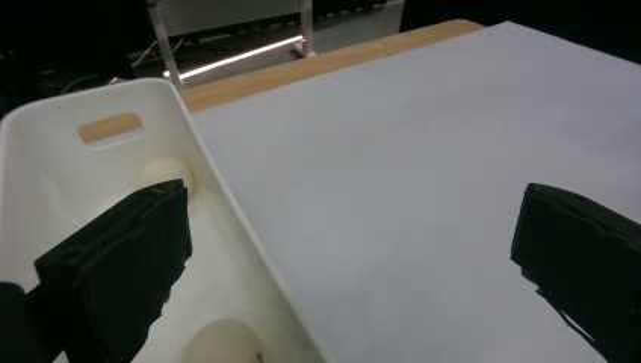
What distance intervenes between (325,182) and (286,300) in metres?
0.184

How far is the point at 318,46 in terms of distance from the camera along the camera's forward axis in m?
2.037

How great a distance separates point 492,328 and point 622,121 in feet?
1.082

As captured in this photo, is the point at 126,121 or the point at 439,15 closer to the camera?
the point at 126,121

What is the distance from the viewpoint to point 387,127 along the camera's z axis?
14.08 inches

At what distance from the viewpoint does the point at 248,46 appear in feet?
6.582

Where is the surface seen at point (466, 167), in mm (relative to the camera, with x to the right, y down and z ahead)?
(139, -14, 313)

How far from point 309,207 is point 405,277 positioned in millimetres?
94

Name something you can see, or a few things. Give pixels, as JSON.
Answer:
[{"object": "bin", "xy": [227, 220]}]

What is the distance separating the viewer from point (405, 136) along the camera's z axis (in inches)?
13.64

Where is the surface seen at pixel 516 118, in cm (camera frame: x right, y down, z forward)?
(22.4, -7.3, 37.4)

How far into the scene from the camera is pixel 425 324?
20.6 cm

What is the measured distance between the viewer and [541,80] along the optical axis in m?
0.439

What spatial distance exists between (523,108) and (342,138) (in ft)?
0.753

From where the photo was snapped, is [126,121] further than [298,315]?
Yes

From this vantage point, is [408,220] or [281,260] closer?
[281,260]

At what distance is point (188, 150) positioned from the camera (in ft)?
0.846

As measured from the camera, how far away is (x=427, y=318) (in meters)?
0.209
